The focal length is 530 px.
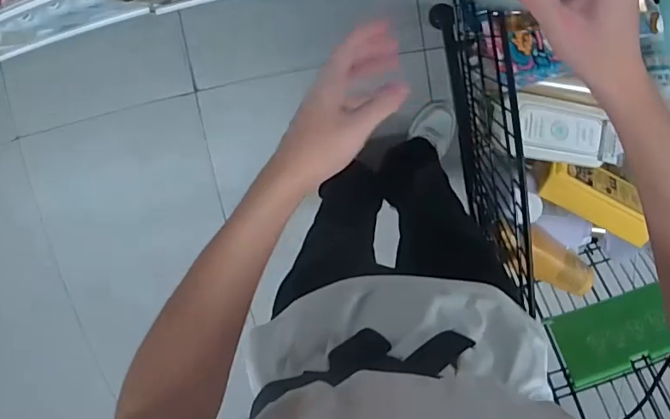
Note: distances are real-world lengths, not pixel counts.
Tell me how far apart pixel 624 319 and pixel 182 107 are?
117.2 centimetres

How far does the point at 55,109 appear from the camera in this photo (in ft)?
4.434

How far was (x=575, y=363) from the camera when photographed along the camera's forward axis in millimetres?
803

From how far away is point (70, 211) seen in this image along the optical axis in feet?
4.851

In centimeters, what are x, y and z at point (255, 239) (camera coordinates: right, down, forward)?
(-6.0, 2.3, 39.3)

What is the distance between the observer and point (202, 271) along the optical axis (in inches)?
15.06

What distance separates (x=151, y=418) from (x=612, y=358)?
0.747 metres

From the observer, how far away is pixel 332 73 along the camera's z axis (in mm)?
414

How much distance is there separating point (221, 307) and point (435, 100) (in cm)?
106.8

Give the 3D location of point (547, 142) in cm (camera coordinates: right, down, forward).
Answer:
(29.4, -9.3, 68.2)

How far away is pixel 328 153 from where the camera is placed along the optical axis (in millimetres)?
390

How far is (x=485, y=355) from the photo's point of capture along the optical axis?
493 millimetres

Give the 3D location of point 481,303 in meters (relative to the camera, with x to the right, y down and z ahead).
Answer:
(0.161, 0.105, 0.561)

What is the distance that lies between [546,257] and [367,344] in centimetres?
49.0

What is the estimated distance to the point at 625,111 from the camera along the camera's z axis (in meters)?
0.296

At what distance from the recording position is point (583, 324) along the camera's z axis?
2.798 ft
